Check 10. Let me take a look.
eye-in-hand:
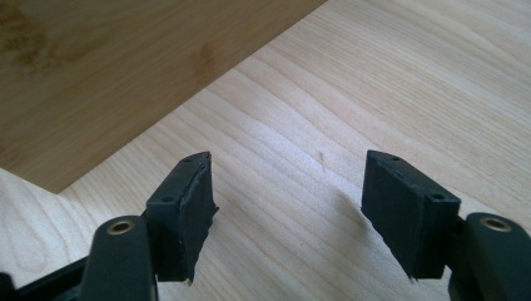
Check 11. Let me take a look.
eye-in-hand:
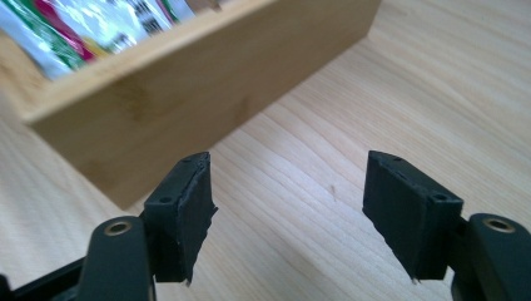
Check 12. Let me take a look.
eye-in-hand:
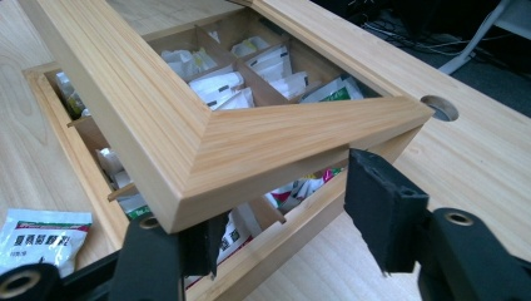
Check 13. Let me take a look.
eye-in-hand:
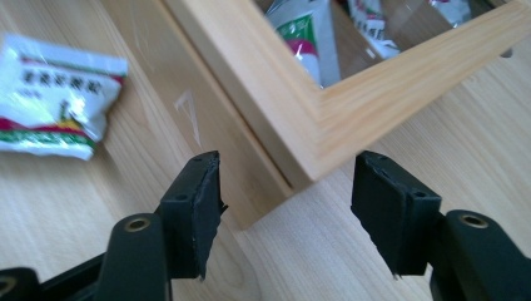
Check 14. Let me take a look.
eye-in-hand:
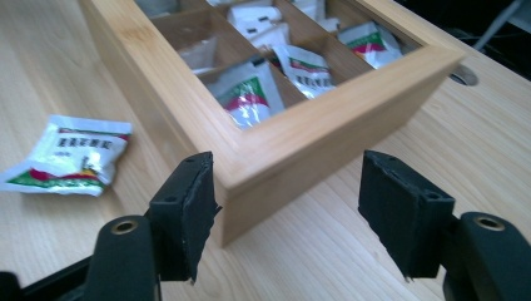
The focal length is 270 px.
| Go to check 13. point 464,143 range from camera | 24 cm. |
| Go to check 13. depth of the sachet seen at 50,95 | 15 cm. |
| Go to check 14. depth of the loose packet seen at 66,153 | 20 cm. |
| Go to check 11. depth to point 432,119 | 19 cm. |
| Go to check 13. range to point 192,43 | 10 cm. |
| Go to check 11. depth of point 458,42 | 23 cm. |
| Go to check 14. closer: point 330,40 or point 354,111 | Point 354,111. |
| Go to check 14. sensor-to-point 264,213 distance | 19 cm. |
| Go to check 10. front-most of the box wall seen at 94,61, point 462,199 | The box wall seen at 94,61. |
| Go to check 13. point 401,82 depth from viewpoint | 11 cm. |
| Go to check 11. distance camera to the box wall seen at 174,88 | 11 cm. |
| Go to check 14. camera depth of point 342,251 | 20 cm. |
